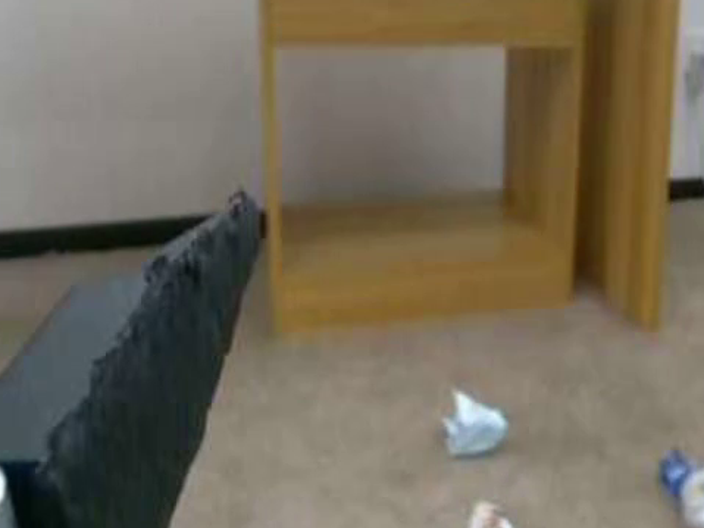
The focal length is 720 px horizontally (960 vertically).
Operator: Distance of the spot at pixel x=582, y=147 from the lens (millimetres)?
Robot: 1420
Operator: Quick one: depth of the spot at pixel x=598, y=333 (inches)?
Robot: 49.1
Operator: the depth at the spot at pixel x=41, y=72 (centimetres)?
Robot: 163.2
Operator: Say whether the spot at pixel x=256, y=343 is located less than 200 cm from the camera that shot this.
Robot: yes
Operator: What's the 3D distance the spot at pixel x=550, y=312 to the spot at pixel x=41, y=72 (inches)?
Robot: 44.4
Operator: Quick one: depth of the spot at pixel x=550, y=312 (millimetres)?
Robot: 1328
